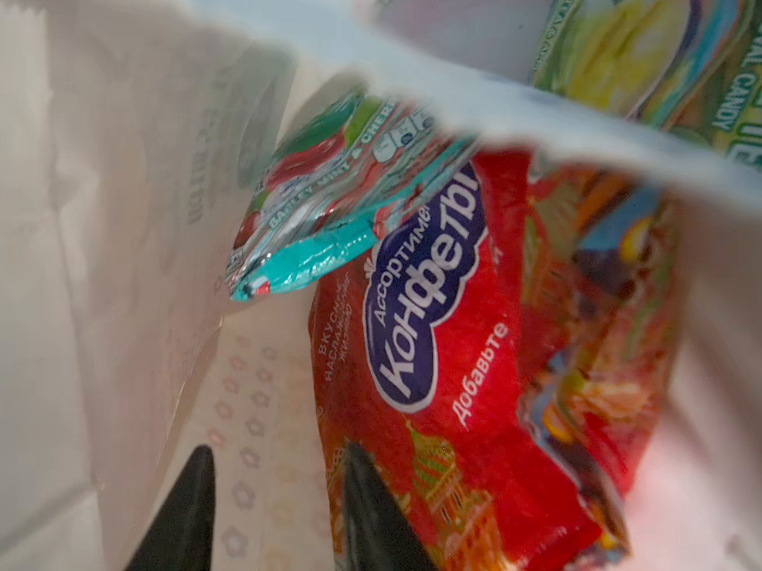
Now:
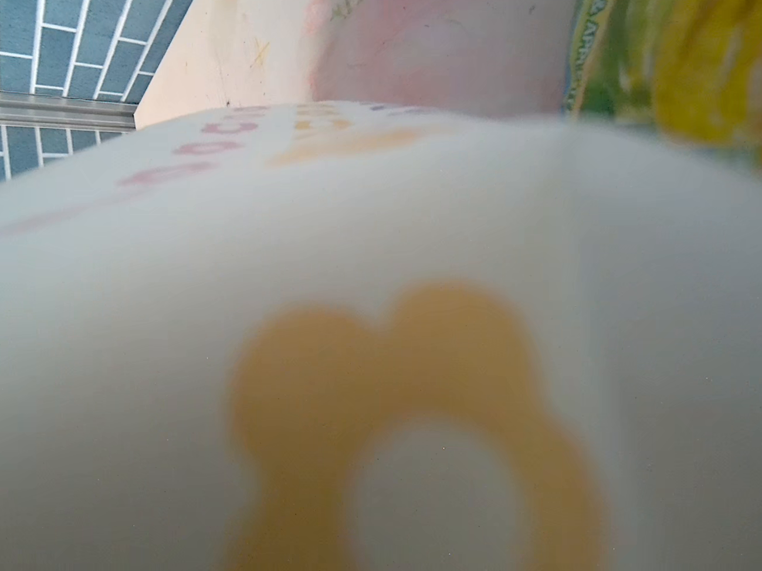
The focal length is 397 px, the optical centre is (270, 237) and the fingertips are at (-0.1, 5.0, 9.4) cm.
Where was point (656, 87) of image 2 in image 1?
[569, 90]
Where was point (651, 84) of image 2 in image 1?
[567, 87]
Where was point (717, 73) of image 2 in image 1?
[598, 86]
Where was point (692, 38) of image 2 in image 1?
[591, 64]
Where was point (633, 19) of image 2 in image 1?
[566, 46]
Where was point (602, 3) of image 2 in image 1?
[554, 32]
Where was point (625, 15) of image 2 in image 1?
[563, 43]
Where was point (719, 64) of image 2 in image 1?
[600, 81]
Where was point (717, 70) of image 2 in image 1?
[599, 84]
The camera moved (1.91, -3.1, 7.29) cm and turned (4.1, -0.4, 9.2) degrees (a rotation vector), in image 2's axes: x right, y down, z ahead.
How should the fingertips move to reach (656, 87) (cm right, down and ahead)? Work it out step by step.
Match in image 1: (569, 90)
Lens distortion: small
Without the rotation = (569, 90) rotated by (-4.1, 0.4, -9.2) degrees = (540, 76)
Shift in x = 540 − 656 = -116 px
Pixels from centre = 540 − 270 = 270 px
Depth = (focal length × move right − pixels from centre × move ahead) ÷ shift = (397 × 1.91 − 270 × 7.29) ÷ (-116) = (758.27 − 1968.3) ÷ (-116) = -1210.03 ÷ (-116) = 10.4 cm
Right of the camera ≈ 10.1 cm
Down from the camera ≈ -3.7 cm
Offset = (right, down, depth) − fingertips = (10.1, -3.7, 10.4) − (-0.1, 5.0, 9.4) = (10.2, -8.7, 1.0) cm
Between the fingers? no
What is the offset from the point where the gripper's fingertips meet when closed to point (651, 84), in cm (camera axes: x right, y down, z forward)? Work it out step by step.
Match in image 1: (567, 87)
Lens distortion: small
Without the rotation = (567, 87) rotated by (-4.1, 0.4, -9.2) degrees = (538, 74)
Shift in x = 538 − 651 = -113 px
Pixels from centre = 538 − 270 = 268 px
Depth = (focal length × move right − pixels from centre × move ahead) ÷ shift = (397 × 1.91 − 268 × 7.29) ÷ (-113) = (758.27 − 1953.72) ÷ (-113) = -1195.45 ÷ (-113) = 10.6 cm
Right of the camera = (x − centre x) × depth ÷ focal length = (651 − 270) × 10.6 ÷ 397 = 10.2 cm
Down from the camera = (y − centre y) × depth ÷ focal length = (84 − 237) × 10.6 ÷ 397 = -4.1 cm
Offset = (right, down, depth) − fingertips = (10.2, -4.1, 10.6) − (-0.1, 5.0, 9.4) = (10.3, -9.1, 1.2) cm
Between the fingers? no
